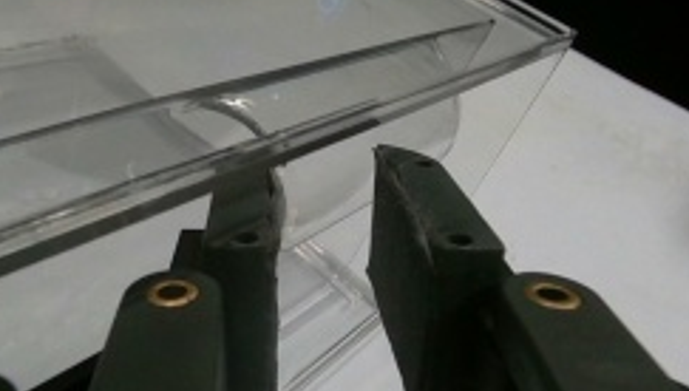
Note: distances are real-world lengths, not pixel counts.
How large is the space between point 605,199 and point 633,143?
0.108 metres

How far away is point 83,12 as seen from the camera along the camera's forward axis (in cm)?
28.6

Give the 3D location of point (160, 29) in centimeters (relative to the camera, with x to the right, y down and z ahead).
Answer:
(-8.1, -7.2, 25.8)

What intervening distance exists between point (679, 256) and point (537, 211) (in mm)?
82

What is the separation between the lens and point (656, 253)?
0.340 m

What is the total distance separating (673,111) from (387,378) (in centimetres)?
43.1

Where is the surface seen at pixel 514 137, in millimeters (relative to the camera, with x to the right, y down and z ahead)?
(102, -36, 390)

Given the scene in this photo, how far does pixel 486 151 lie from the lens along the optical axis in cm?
17.5

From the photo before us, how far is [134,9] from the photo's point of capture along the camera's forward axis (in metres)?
0.265

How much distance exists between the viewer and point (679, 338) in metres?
0.288

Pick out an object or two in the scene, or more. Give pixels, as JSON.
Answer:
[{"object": "box", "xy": [89, 66]}]

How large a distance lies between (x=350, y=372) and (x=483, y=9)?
0.118m

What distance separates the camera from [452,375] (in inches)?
3.18

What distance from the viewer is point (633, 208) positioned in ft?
1.217

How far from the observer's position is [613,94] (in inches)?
20.34

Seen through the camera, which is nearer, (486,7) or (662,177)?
(486,7)
